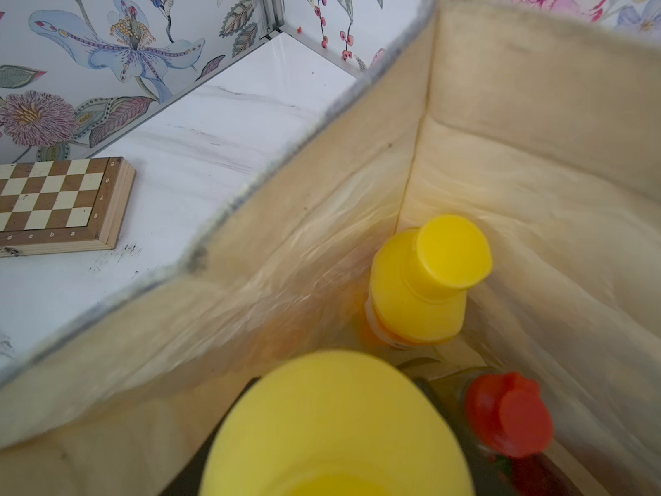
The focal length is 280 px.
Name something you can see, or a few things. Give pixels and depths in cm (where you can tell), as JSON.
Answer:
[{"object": "red-capped bottle", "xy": [507, 412], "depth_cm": 11.3}, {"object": "twin bottle", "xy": [429, 279]}]

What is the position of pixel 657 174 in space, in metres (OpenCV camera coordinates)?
(0.074, -0.015, 0.060)

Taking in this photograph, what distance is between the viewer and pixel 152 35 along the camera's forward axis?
44.8 cm

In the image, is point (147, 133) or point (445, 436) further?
point (147, 133)

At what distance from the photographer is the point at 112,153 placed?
42.7 centimetres

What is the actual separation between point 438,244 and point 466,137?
0.033 m

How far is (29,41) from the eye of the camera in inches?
14.34

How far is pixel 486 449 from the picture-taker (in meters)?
0.070

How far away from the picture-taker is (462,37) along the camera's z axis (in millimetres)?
65

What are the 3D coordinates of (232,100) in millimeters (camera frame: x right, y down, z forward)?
(-167, -236, 469)

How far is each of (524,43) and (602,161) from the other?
1.29 inches

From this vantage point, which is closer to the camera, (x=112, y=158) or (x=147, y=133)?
(x=112, y=158)

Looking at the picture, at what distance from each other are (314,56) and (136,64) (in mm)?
301

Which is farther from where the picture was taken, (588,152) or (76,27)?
(76,27)

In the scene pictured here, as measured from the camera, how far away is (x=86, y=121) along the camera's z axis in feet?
1.516

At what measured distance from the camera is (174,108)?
18.03 inches

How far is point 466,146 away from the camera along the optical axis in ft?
0.282

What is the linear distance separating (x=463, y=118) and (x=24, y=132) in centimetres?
61.8
